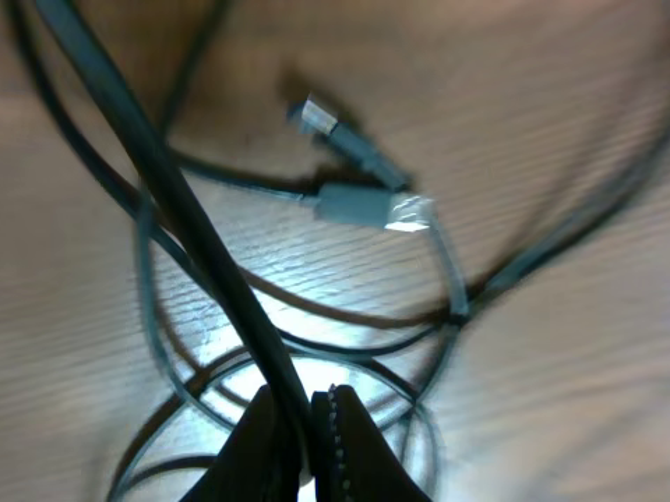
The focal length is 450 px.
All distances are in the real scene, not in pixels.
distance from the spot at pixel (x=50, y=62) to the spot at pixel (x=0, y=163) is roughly 3.7 cm
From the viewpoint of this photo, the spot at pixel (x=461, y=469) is 22.4 cm away.
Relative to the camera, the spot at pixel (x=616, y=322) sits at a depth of 21.8 cm.
